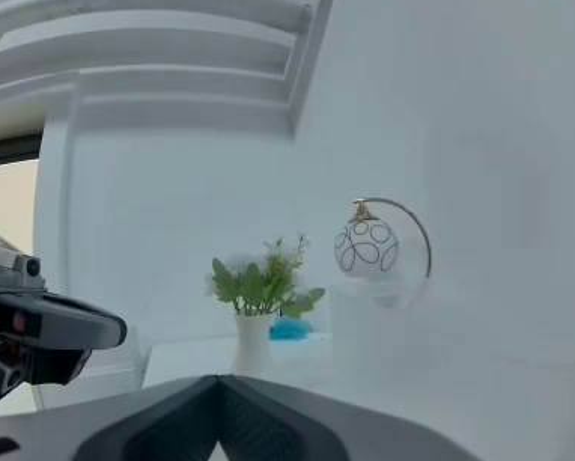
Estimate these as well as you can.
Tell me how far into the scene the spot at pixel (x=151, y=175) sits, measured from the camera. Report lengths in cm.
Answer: Roughly 73.1 centimetres from the viewpoint.
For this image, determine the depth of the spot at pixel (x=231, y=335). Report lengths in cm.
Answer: 77.2 centimetres, roughly.
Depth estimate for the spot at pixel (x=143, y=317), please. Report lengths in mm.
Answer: 635 millimetres, roughly.
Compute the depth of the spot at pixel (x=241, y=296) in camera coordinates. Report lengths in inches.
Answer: 12.7 inches.
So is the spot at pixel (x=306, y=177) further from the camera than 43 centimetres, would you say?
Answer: yep
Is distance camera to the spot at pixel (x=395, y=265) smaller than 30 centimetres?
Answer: nope
